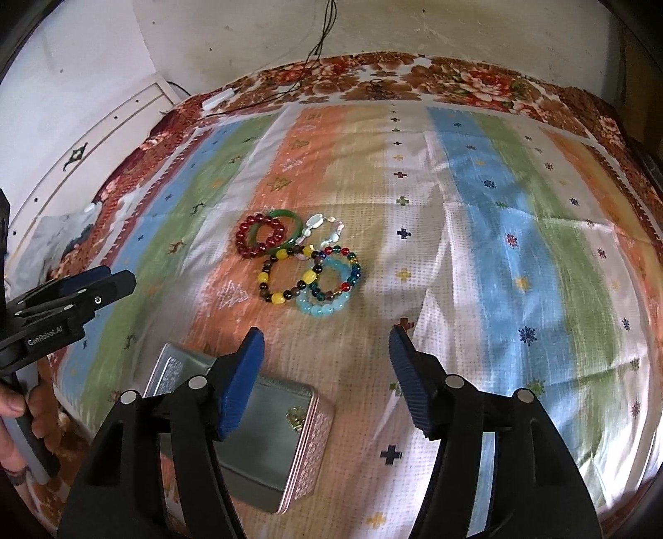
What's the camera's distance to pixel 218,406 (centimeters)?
About 7 centimeters
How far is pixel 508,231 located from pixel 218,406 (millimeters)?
About 334 millimeters
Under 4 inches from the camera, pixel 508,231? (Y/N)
N
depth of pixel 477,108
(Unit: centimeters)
About 49 centimeters
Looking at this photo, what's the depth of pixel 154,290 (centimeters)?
About 30 centimeters
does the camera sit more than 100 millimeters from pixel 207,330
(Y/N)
Y
